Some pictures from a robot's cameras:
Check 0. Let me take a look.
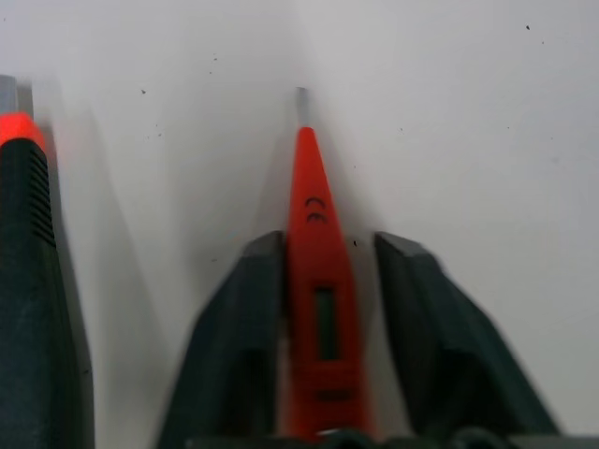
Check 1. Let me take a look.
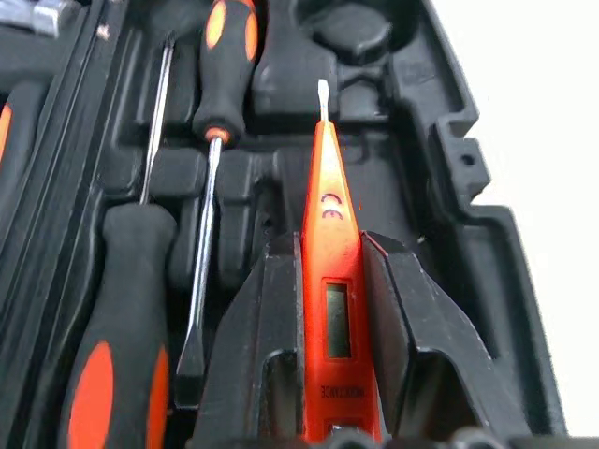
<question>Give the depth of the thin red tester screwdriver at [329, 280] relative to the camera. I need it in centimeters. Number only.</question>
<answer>8.5</answer>
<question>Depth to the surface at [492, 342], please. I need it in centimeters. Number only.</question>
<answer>10.3</answer>
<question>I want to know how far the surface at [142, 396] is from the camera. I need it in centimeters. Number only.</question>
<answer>9.3</answer>
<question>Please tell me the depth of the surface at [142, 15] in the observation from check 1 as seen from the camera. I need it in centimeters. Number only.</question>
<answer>16.5</answer>
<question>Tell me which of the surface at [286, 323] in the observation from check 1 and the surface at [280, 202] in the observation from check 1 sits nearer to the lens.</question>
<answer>surface at [286, 323] in the observation from check 1</answer>
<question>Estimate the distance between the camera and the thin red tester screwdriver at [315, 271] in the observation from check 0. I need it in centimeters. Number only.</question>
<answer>8.0</answer>
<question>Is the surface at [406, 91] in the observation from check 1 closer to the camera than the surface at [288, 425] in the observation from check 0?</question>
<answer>No.</answer>
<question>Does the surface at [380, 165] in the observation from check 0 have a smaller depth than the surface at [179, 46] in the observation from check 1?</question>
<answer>Yes.</answer>
